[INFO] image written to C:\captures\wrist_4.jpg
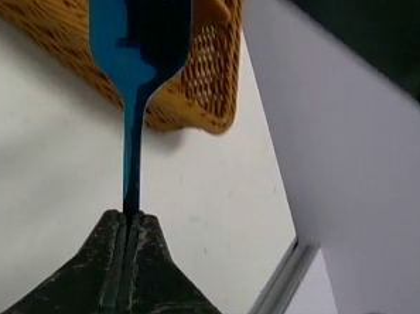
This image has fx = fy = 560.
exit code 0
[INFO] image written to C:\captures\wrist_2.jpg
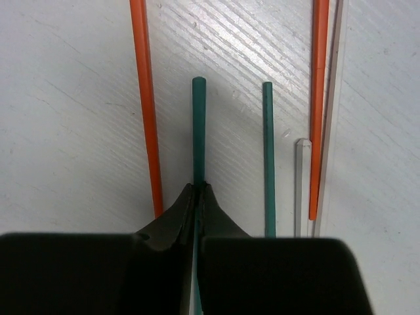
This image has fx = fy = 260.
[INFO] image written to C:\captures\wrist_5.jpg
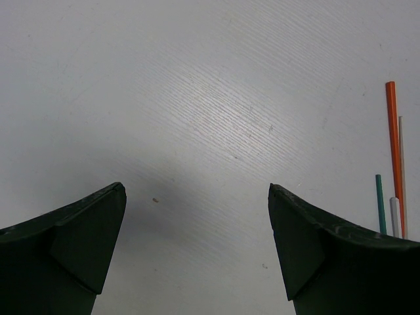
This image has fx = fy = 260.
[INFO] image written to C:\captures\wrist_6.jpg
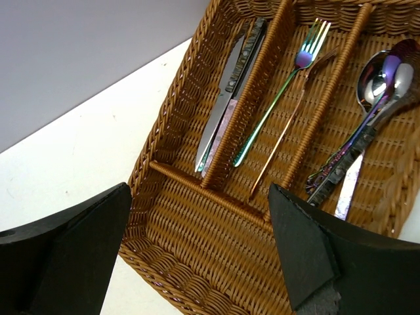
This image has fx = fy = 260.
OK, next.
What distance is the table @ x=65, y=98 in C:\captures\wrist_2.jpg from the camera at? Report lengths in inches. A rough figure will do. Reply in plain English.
From the lens, the table @ x=65, y=98 in C:\captures\wrist_2.jpg is about 5 in away.
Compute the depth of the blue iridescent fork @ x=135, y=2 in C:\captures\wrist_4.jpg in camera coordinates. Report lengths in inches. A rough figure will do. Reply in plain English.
The range from the camera to the blue iridescent fork @ x=135, y=2 in C:\captures\wrist_4.jpg is 6 in.
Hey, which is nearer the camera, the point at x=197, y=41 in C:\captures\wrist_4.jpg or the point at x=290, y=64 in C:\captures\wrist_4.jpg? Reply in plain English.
Between the point at x=290, y=64 in C:\captures\wrist_4.jpg and the point at x=197, y=41 in C:\captures\wrist_4.jpg, the nearer to the camera turns out to be the point at x=197, y=41 in C:\captures\wrist_4.jpg.
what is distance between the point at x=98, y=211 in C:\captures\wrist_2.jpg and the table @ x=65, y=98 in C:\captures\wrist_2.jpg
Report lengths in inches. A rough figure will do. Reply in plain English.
The point at x=98, y=211 in C:\captures\wrist_2.jpg and the table @ x=65, y=98 in C:\captures\wrist_2.jpg sit about 3 in from each other.
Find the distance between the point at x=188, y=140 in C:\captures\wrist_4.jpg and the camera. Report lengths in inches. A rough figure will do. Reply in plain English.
The point at x=188, y=140 in C:\captures\wrist_4.jpg appears at a camera distance of 22 in.
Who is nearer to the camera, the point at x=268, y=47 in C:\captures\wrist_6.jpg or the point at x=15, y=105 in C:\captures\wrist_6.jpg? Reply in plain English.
Comparing the point at x=268, y=47 in C:\captures\wrist_6.jpg and the point at x=15, y=105 in C:\captures\wrist_6.jpg, the smaller distance from the camera belongs to the point at x=268, y=47 in C:\captures\wrist_6.jpg.
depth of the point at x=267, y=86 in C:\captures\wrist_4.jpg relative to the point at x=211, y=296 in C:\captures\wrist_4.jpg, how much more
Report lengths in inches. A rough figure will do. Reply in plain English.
Behind the point at x=211, y=296 in C:\captures\wrist_4.jpg, at a greater camera distance, sits the point at x=267, y=86 in C:\captures\wrist_4.jpg, by 8 in.
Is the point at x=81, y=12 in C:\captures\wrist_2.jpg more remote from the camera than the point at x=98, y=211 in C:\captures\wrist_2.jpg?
No.
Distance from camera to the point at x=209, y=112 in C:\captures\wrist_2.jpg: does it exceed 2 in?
Yes.
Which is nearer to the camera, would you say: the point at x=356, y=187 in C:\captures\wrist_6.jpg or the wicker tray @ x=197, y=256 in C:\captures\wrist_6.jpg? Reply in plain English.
Between the wicker tray @ x=197, y=256 in C:\captures\wrist_6.jpg and the point at x=356, y=187 in C:\captures\wrist_6.jpg, the nearer to the camera turns out to be the point at x=356, y=187 in C:\captures\wrist_6.jpg.
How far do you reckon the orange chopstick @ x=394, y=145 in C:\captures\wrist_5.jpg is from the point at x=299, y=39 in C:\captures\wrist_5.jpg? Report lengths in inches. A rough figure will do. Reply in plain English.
Measured point to point, the orange chopstick @ x=394, y=145 in C:\captures\wrist_5.jpg and the point at x=299, y=39 in C:\captures\wrist_5.jpg are 7 in apart.
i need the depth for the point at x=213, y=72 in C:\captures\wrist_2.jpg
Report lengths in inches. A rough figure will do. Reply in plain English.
The z-distance from the camera to the point at x=213, y=72 in C:\captures\wrist_2.jpg is 5 in.
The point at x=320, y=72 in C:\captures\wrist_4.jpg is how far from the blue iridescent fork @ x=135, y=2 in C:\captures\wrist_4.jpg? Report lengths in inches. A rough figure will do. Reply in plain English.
The estimated distance from the point at x=320, y=72 in C:\captures\wrist_4.jpg to the blue iridescent fork @ x=135, y=2 in C:\captures\wrist_4.jpg is 25 in.
